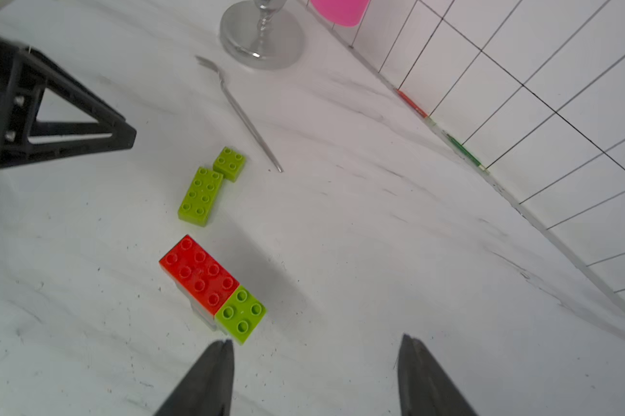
Q: If the only one of the thin silver utensil seen at (x=247, y=123) and the small lime brick seen at (x=241, y=309) left unmoved is the one nearest the lens, is the thin silver utensil seen at (x=247, y=123) left unmoved? Return JSON.
A: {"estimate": "no"}
Q: In the camera's view, shifting the gripper which way, left or right, would widen the sideways gap to the small lime brick seen at (x=241, y=309)? Return JSON.
A: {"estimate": "right"}
Q: If a perception system reported the red brick seen at (x=197, y=272)'s side relative to the gripper in the camera view with left and right swapped by a bug, which side would it report, left or right? Return JSON.
A: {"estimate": "right"}
